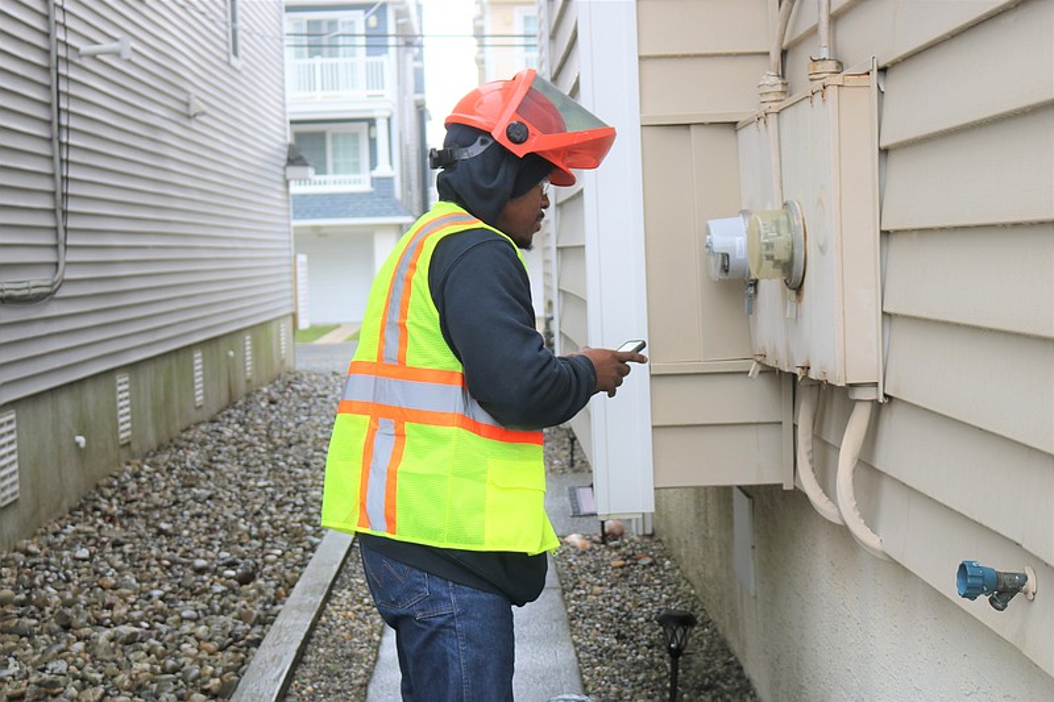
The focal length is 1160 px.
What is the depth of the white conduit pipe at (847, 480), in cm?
261.5
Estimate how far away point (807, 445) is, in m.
3.086
